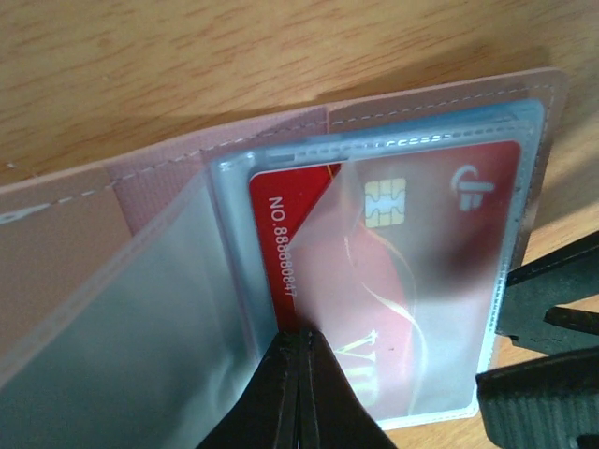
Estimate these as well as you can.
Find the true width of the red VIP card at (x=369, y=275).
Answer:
5.5 cm
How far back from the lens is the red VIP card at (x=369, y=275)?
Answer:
8.5 cm
